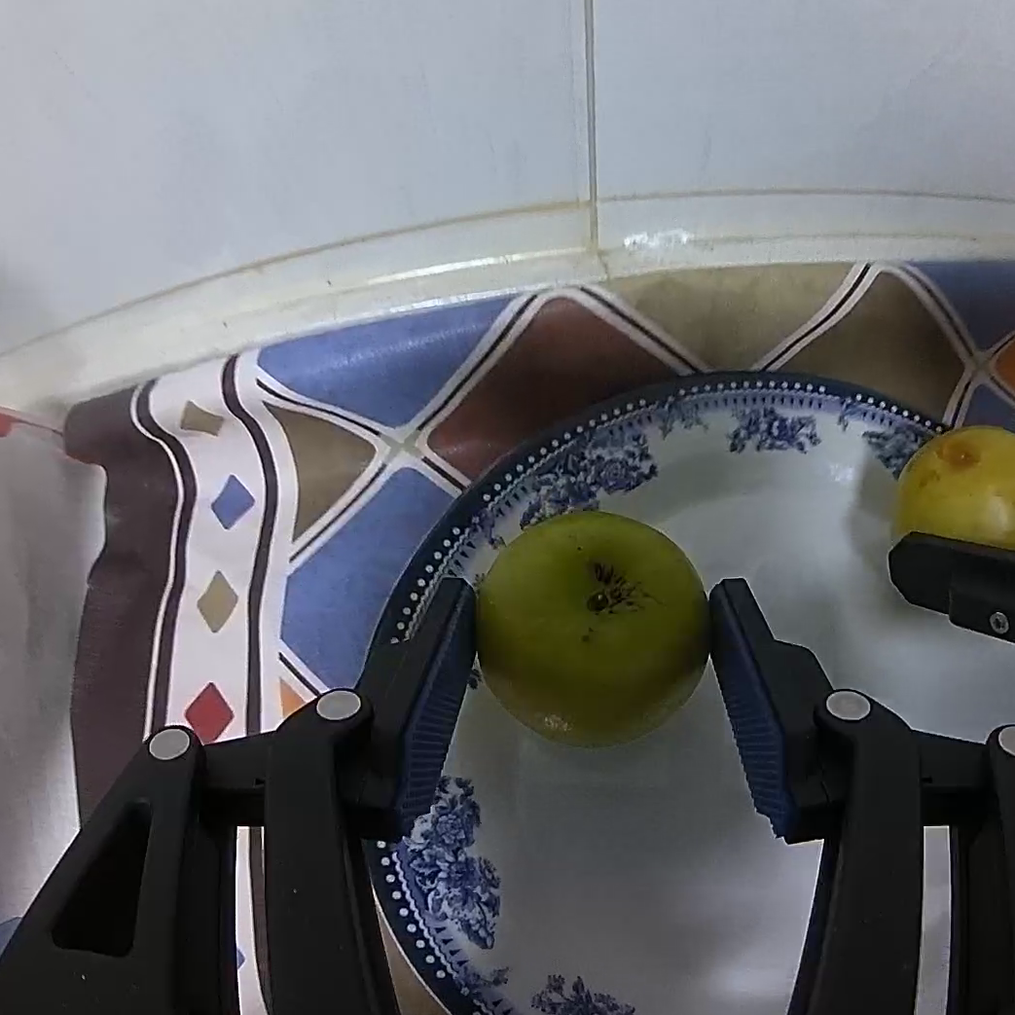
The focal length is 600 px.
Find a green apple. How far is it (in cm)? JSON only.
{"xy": [590, 615], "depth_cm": 10.0}
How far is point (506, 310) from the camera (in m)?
0.167
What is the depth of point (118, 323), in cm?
16.4
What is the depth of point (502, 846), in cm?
11.5
